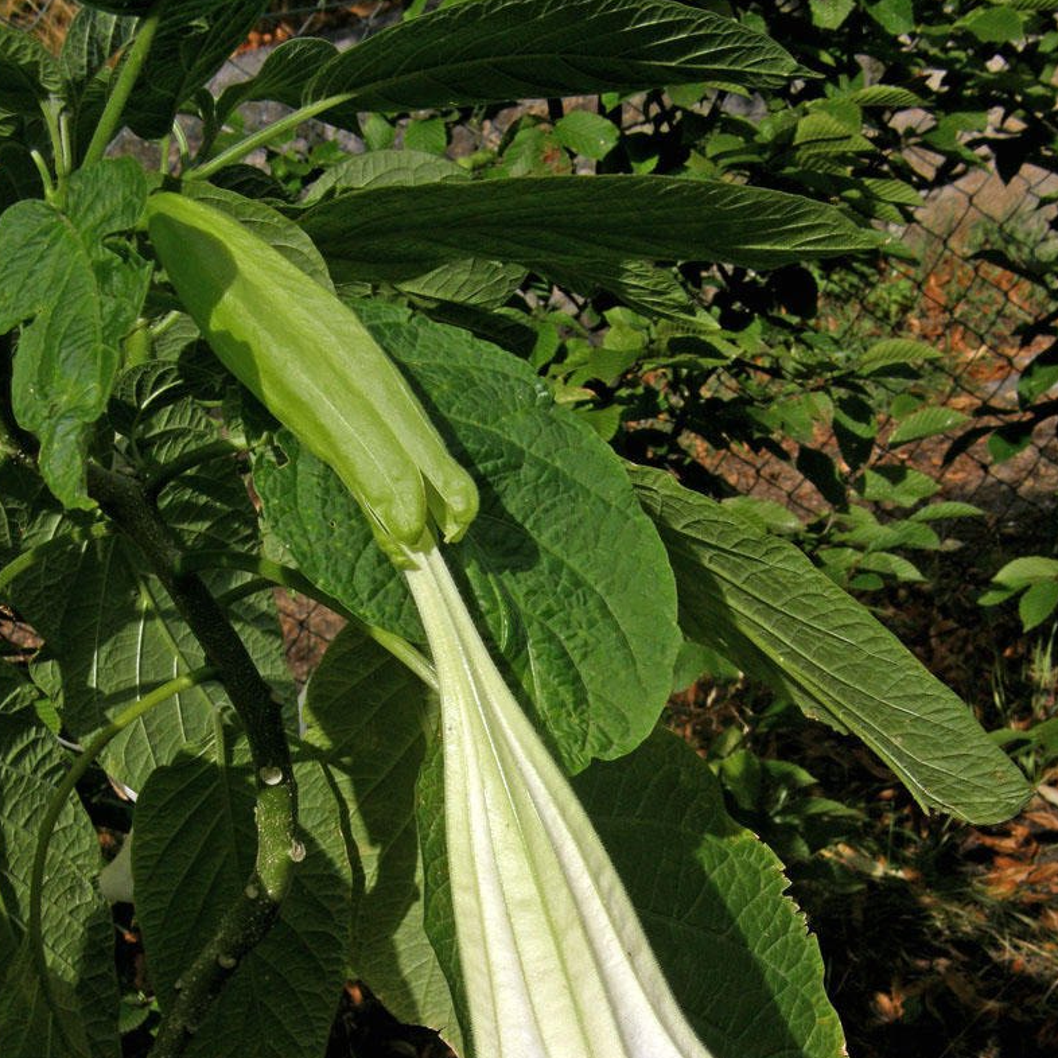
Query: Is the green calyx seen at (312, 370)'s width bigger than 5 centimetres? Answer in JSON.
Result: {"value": false}
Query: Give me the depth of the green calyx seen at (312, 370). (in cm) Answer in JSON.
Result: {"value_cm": 36.3}
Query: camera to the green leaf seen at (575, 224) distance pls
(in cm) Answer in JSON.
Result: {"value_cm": 45.9}
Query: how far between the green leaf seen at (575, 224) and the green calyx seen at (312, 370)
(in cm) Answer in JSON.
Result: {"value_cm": 12.6}
